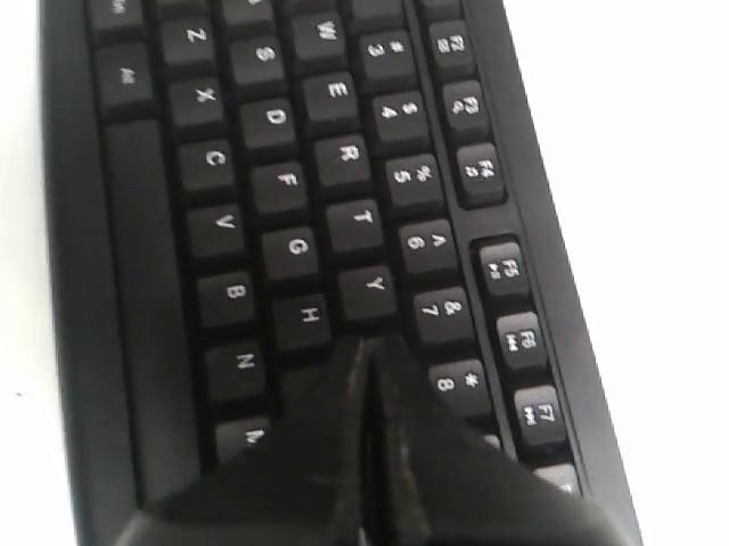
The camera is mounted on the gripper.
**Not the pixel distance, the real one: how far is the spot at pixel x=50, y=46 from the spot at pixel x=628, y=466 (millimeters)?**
Around 206 mm, point to point.

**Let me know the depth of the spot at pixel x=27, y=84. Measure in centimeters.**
It's 17.8 cm away.

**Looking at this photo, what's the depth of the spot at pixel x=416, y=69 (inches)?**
It's roughly 6.5 in from the lens.

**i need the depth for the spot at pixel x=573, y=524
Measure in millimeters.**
Somewhere near 52 mm.

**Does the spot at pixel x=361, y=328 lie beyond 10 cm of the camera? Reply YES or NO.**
YES

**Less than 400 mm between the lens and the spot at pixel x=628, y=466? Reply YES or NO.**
YES

